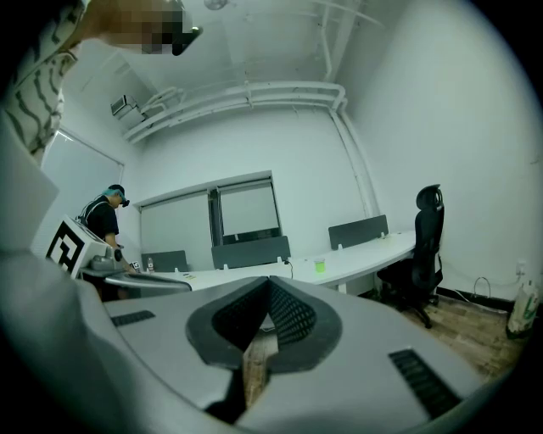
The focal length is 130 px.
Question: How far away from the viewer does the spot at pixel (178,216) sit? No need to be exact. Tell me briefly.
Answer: The spot at pixel (178,216) sits about 1.5 metres away.

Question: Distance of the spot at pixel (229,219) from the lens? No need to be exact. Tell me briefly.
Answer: Its depth is about 1.6 metres.

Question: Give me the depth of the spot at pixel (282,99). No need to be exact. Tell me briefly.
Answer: 1.5 metres.

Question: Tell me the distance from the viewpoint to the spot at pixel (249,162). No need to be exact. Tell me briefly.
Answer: Around 1.5 metres.

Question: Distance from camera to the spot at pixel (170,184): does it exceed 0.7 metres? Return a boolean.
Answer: True

